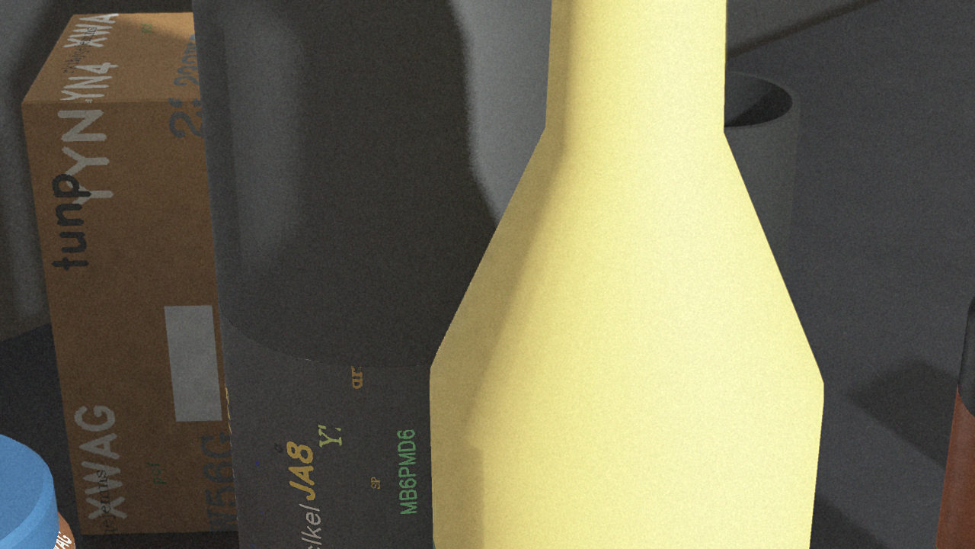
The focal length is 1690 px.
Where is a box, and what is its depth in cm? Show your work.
Position in the image: (132, 274)
Edge pixels: (102, 13), (148, 533)
Size in pixels = √((148 − 102)² + (533 − 13)²) = 522 px
True size ≈ 18.3 cm
Depth = focal length × true size / size in pixels = 1690 × 18.3 / 522 = 59.2 cm
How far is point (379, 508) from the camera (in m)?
0.412
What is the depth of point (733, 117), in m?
0.705
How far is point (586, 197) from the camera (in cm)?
29.4
